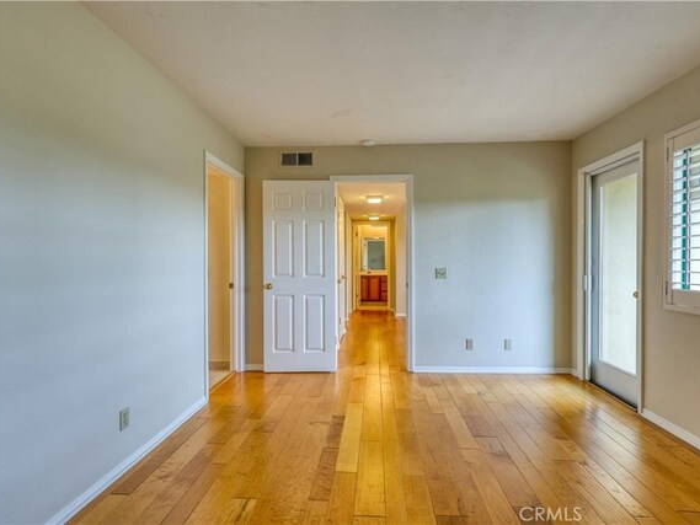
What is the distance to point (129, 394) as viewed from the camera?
2273 millimetres

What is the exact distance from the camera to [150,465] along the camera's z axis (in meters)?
2.30

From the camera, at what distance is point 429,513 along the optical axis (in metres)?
1.81

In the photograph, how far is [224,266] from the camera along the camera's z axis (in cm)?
443

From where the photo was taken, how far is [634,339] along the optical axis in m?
3.13

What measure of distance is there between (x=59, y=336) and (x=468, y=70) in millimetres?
2716

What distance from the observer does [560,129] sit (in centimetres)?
365

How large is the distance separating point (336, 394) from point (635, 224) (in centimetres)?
294

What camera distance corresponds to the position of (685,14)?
189 cm

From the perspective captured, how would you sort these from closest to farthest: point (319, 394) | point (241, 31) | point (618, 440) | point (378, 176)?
point (241, 31) < point (618, 440) < point (319, 394) < point (378, 176)

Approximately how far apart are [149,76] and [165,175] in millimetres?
611

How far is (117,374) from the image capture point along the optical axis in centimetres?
215

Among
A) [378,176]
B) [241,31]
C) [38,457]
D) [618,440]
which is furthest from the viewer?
[378,176]

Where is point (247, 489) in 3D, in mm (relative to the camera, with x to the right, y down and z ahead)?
(-533, 1195, 2030)

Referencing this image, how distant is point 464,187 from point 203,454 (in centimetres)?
338

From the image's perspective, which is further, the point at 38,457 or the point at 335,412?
the point at 335,412

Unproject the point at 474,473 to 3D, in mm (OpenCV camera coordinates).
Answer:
(700, 1188, 2139)

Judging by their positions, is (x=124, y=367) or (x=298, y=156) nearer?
(x=124, y=367)

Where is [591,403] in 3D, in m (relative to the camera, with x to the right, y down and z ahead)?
(2.02, 1.18, 3.16)

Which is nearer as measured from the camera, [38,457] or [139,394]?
[38,457]

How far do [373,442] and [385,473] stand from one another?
385 mm

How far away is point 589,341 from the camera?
377 cm

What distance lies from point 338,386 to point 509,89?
9.58 ft
